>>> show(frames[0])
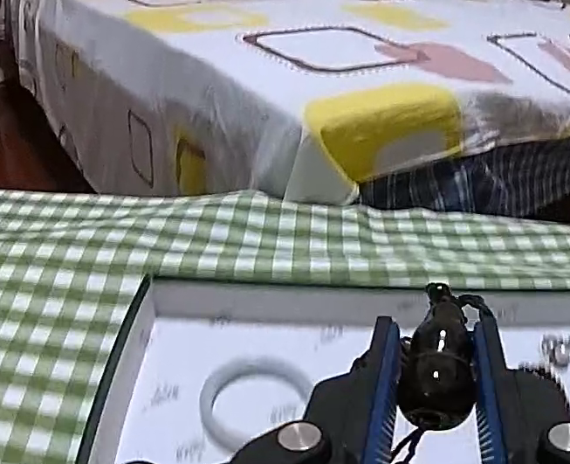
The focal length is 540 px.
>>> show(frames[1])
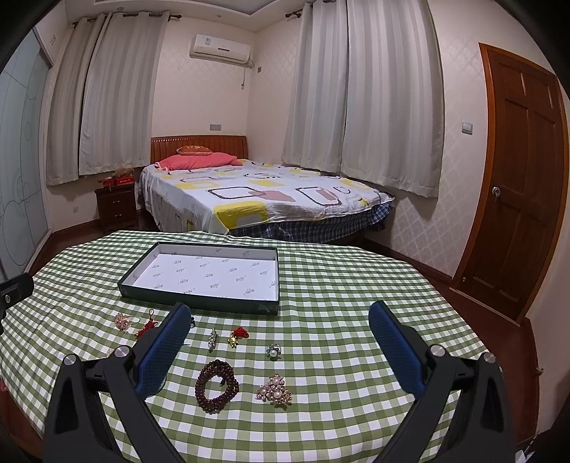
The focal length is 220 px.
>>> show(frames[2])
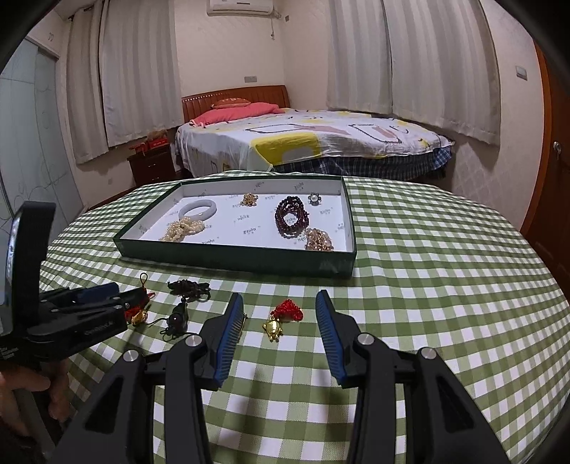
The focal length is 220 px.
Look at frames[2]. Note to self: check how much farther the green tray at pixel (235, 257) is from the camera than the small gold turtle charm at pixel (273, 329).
About 5.5 centimeters
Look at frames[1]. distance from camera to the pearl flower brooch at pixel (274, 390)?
About 22.8 centimeters
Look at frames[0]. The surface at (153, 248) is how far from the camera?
About 42.9 centimeters
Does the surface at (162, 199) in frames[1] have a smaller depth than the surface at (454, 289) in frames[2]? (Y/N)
N
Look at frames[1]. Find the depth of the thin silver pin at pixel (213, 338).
About 30.8 centimeters
